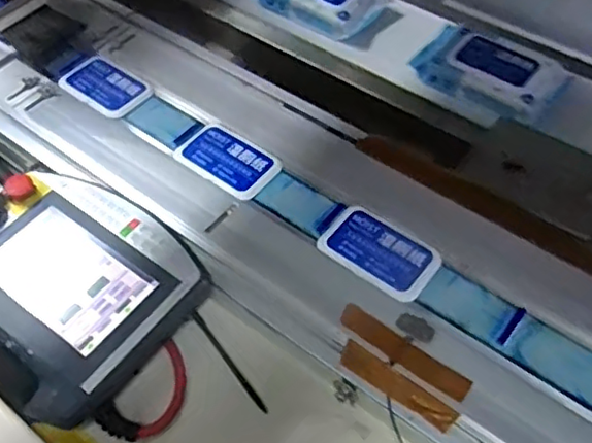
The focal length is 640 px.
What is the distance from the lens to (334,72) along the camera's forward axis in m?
0.89

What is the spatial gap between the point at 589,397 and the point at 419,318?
0.15 metres

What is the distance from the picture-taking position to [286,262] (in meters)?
0.63

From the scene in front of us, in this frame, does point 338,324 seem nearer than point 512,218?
Yes

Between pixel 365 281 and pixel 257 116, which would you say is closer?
pixel 365 281

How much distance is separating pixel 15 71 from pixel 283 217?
15.90 inches

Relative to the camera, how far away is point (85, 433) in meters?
0.58

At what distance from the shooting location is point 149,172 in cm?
70.0

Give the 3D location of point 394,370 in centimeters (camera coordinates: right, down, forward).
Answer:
(8.6, 13.0, 56.4)

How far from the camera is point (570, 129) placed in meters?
0.76

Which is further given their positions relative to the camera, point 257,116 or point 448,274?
point 257,116

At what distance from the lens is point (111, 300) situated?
57.3 cm

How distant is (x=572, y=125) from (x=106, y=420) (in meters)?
0.60

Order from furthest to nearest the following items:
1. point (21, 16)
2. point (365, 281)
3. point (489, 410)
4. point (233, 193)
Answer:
point (21, 16)
point (233, 193)
point (365, 281)
point (489, 410)

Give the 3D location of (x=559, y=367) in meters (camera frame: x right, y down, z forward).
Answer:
(0.229, 0.127, 0.568)

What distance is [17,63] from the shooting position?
791 millimetres

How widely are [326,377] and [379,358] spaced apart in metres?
0.05

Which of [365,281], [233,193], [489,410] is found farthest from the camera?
[233,193]

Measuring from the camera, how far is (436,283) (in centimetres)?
61.4

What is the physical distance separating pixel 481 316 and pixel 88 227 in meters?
0.38

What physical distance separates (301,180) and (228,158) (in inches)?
3.36

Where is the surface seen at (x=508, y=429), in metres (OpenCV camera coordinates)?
(0.174, 0.170, 0.533)

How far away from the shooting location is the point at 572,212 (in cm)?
69.6
